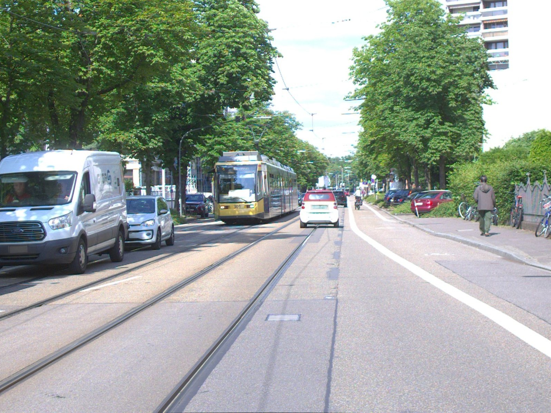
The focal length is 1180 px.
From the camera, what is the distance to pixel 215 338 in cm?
1214

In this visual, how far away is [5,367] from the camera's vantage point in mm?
10310

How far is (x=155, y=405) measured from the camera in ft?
27.2

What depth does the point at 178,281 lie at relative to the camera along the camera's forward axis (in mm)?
19704

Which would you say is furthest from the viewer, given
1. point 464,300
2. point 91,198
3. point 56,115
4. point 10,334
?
point 56,115

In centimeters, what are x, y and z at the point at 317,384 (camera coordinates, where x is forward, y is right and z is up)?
(921, 33, -138)

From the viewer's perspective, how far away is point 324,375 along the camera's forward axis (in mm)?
9679

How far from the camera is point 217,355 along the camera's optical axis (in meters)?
10.9

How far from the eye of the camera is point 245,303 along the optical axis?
15890 millimetres

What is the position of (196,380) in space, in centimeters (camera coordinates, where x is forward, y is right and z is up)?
(944, -63, -139)

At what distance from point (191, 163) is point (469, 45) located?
62.6 ft

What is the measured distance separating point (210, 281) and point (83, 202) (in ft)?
13.5

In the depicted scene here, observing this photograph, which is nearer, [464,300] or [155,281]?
[464,300]

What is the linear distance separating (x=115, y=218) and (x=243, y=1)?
48310 mm

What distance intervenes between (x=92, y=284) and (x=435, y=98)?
2141 inches

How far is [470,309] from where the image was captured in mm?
14620

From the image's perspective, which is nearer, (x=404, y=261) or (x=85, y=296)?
(x=85, y=296)

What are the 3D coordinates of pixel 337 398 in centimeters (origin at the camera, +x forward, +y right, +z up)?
(857, 45, -139)

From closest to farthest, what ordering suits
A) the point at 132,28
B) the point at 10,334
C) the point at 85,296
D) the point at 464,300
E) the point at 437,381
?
1. the point at 437,381
2. the point at 10,334
3. the point at 464,300
4. the point at 85,296
5. the point at 132,28

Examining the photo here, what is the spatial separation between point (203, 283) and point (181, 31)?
82.9 ft

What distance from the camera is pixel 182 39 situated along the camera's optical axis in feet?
140

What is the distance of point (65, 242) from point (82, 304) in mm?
6233

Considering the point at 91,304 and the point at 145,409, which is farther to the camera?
the point at 91,304
